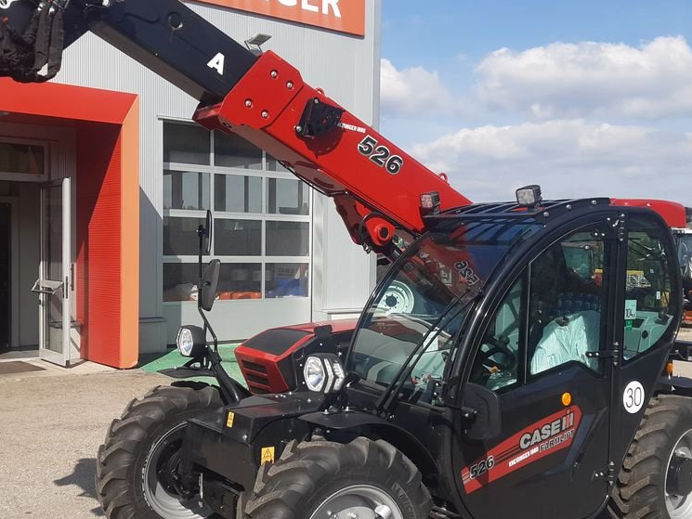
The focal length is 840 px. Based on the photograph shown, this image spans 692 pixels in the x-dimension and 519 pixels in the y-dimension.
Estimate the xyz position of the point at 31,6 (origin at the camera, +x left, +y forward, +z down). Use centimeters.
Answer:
(153, 409, -123)

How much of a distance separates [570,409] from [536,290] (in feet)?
2.19

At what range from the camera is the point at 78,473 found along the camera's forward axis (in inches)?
247

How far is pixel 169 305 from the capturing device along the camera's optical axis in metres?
12.3

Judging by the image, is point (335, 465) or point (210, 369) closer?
point (335, 465)

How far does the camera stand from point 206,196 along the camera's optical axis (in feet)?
42.0

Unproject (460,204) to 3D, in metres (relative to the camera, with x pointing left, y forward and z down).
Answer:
(-0.72, 5.34, -0.35)

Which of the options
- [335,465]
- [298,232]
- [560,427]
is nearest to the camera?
[335,465]

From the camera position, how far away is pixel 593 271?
4571mm

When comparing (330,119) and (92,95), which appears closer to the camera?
(330,119)

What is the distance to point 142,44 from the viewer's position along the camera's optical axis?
4.39 meters

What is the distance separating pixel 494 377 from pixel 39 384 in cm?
712

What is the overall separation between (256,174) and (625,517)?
31.4 ft

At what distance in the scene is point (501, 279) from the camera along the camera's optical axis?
13.6ft

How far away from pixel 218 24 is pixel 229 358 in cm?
513

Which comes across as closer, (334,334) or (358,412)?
(358,412)

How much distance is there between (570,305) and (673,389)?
4.10 ft

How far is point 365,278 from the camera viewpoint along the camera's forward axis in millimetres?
14511

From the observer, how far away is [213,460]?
4121 mm

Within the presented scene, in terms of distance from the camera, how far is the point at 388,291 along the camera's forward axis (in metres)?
4.83

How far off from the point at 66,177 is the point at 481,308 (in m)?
8.31

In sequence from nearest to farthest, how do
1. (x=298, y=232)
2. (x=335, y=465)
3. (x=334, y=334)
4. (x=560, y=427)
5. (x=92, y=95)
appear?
(x=335, y=465)
(x=560, y=427)
(x=334, y=334)
(x=92, y=95)
(x=298, y=232)

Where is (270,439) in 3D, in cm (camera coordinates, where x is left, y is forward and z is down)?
(35, 392, 85)
